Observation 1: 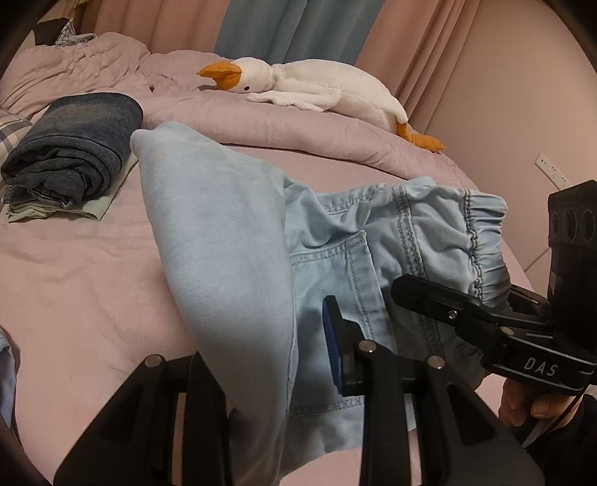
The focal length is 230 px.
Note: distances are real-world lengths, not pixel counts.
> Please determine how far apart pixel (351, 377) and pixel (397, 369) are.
about 1.6 cm
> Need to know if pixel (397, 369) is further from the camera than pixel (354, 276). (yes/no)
no
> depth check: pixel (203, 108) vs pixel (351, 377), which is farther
pixel (203, 108)
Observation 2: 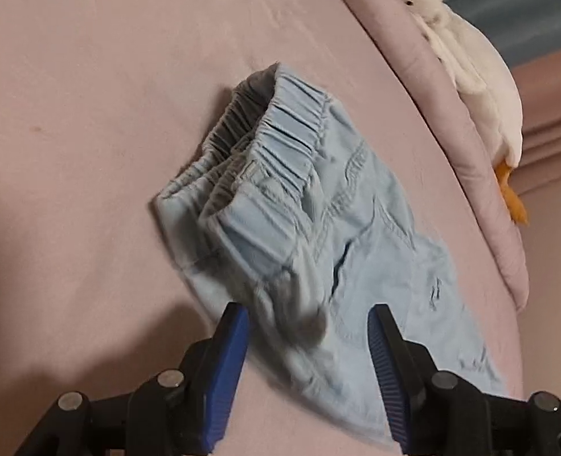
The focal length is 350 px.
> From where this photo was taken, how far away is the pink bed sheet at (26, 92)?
about 10.4 cm
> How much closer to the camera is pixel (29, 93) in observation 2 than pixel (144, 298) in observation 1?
6.5 cm
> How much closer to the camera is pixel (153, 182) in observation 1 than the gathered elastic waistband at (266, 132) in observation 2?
8.3 cm
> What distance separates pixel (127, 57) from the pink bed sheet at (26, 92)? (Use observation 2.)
about 5.9 cm
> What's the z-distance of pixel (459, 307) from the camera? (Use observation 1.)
about 9.9 cm
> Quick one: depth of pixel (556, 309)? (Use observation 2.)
about 104.2 cm
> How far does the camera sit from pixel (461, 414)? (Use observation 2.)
about 5.7 cm
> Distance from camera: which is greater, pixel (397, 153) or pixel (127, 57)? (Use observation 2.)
pixel (397, 153)
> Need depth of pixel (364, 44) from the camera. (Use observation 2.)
about 42.4 cm
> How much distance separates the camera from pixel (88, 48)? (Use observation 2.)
about 13.0 cm
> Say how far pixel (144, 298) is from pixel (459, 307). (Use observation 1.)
about 24.1 cm
